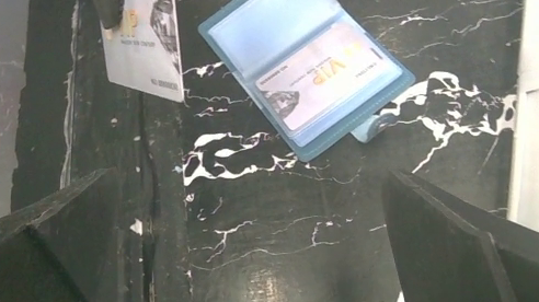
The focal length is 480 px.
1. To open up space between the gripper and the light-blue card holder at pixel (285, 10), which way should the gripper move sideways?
left
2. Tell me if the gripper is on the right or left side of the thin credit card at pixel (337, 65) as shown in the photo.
left
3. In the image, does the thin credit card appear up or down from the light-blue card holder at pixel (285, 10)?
down
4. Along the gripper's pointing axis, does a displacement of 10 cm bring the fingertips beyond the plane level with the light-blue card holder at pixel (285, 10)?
no
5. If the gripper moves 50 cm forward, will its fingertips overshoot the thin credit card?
yes
